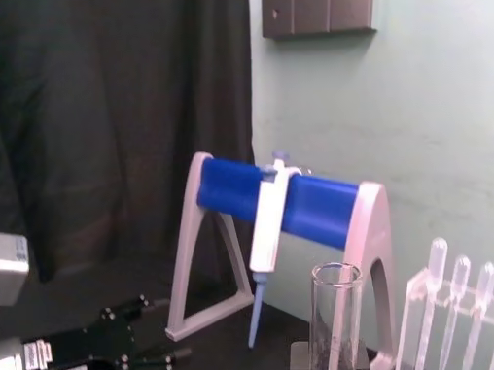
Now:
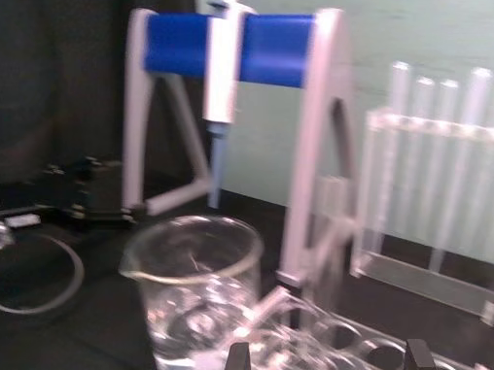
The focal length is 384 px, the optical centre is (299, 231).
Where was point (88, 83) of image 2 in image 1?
[149, 190]
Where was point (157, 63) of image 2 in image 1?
[210, 203]
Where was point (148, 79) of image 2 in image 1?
[200, 211]
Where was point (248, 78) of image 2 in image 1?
[291, 230]
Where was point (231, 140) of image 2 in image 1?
hidden
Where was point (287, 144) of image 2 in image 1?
hidden
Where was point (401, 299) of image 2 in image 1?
out of view
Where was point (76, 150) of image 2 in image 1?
[130, 248]
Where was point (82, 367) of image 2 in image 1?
out of view
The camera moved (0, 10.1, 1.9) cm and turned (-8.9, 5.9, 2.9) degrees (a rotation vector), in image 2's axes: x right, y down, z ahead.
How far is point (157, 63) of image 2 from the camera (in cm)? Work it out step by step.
Same point in image 1: (210, 203)
Lens distortion: small
Without the rotation = (210, 203) rotated by (8.9, -5.9, -2.9) degrees = (162, 146)
Parallax in y = 146 − 63 = 83 px
Pixels from centre = 146 − 231 = -85 px
Depth = (focal length × move down − pixels from centre × move ahead) / parallax = (384 × 10.1 − (-85) × 1.9) / 83 = (3878.4 − (-161.5)) / 83 = 4039.9 / 83 = 48.7 cm
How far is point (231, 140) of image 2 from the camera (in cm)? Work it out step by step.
Same point in image 1: hidden, so can't triangulate
Depth by eye ≈ 101.4 cm
